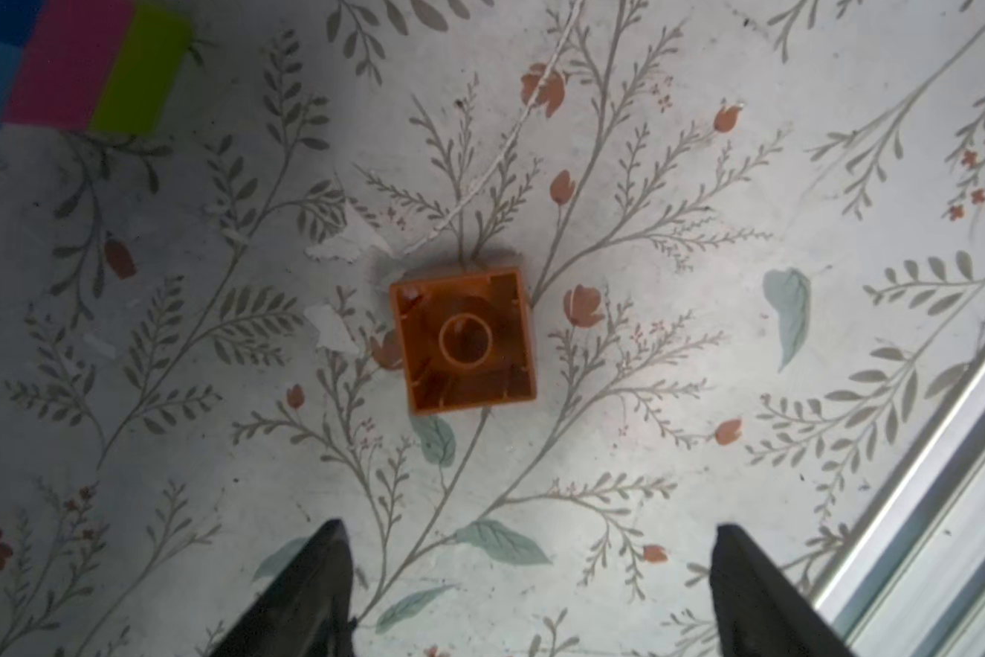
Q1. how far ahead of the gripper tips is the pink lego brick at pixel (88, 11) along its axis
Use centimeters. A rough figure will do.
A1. About 5 centimeters, forward only.

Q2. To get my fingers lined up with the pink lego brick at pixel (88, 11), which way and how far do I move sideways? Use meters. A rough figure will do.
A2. About 0.10 meters to the left.

